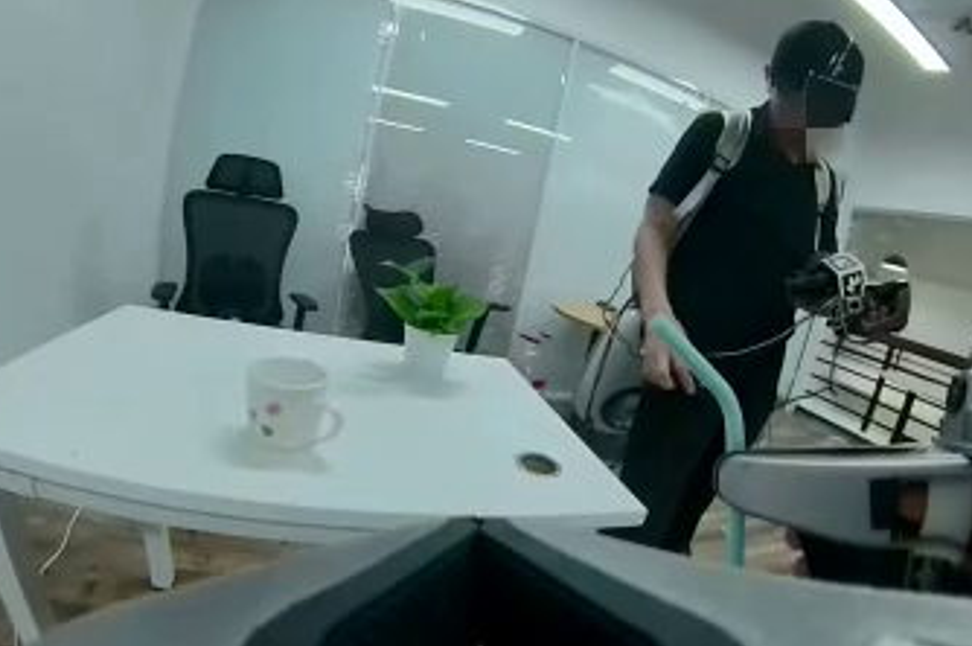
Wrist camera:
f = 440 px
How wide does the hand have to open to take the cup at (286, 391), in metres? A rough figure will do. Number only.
0.09

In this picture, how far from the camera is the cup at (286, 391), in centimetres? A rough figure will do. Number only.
46

